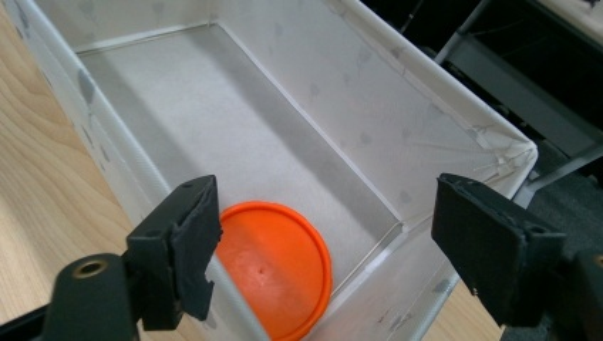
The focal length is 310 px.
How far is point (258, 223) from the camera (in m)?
0.352
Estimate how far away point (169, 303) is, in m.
0.066
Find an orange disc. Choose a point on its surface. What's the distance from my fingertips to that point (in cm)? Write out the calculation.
Where the fingertips would meet: pixel (325, 188), depth: about 11.2 cm
Orange disc: pixel (275, 264), depth: about 33.5 cm
Forward = object depth - fingertip depth = 33.5 - 11.2 = 22.3 cm
Right of the fingertips: about -3.7 cm
Down from the fingertips: about 9.6 cm
Total distance = sqrt(forward^2 + right^2 + down^2) = sqrt(22.3^2 + (-3.7)^2 + 9.6^2) = 24.6 cm
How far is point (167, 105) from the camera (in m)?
0.408
